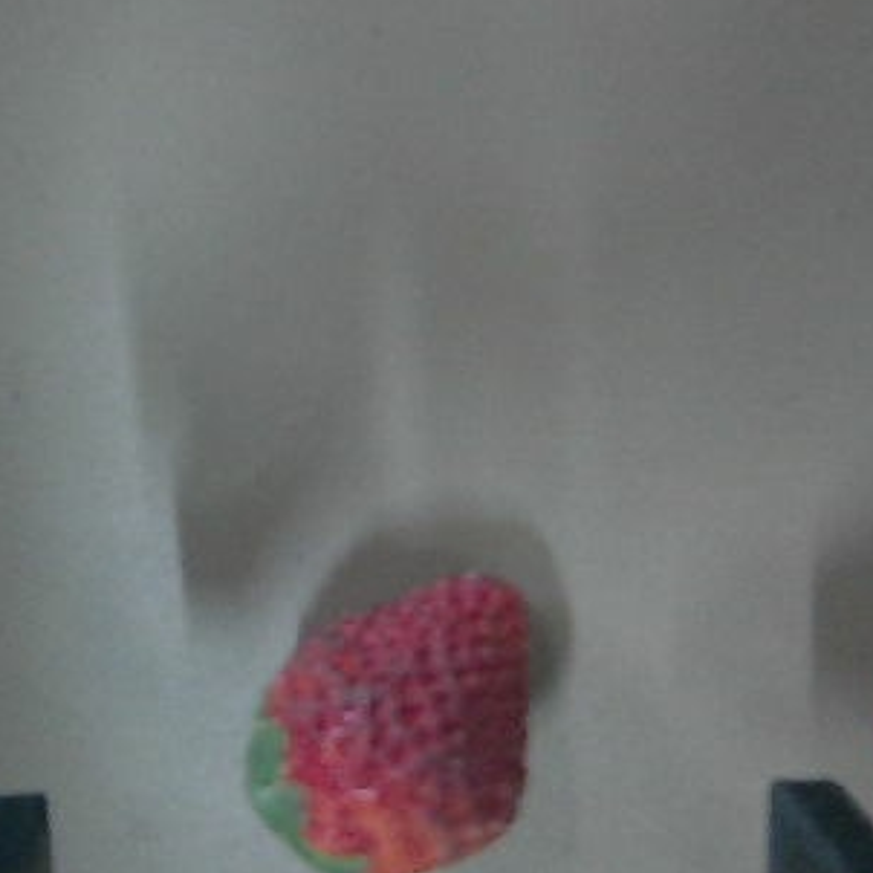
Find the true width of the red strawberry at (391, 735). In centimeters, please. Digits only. 3.4
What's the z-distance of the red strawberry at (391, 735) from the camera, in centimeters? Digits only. 14.7
